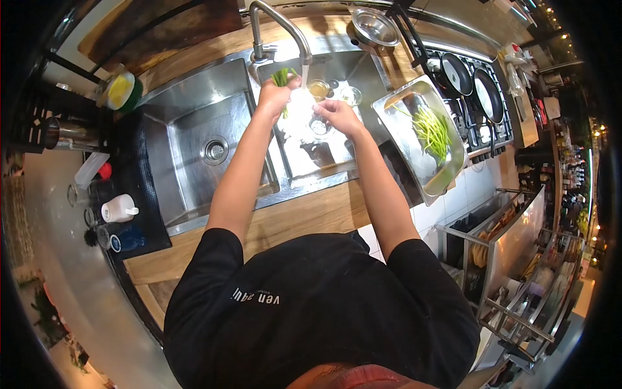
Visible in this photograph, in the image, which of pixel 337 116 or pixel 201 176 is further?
pixel 201 176

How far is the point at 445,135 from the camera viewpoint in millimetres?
503

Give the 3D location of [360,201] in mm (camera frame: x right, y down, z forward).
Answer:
(143, 20, 524)

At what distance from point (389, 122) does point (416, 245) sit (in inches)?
13.83

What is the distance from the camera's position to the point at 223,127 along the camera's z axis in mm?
644

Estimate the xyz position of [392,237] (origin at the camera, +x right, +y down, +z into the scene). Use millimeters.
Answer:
(168, 85, 358)

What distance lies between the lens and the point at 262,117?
1.185 ft

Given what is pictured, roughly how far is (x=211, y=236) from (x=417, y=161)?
57.0cm

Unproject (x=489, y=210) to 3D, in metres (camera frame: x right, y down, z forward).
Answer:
(2.103, 0.192, 1.571)

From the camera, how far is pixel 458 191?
59.81 inches

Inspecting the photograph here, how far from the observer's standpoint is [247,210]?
37.3cm

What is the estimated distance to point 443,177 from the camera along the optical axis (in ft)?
1.79

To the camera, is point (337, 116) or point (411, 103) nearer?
point (337, 116)

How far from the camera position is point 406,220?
14.32 inches

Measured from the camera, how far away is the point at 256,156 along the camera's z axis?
0.37m

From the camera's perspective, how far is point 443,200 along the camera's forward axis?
1515 millimetres

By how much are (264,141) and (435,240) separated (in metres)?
1.75

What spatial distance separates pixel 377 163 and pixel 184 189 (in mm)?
643

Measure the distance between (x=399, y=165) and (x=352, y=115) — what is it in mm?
214

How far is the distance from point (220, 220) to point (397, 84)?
60.8 cm

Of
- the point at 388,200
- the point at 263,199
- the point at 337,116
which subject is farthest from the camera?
the point at 263,199

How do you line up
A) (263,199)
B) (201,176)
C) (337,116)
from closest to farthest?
(337,116), (263,199), (201,176)

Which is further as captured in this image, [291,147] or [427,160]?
[291,147]
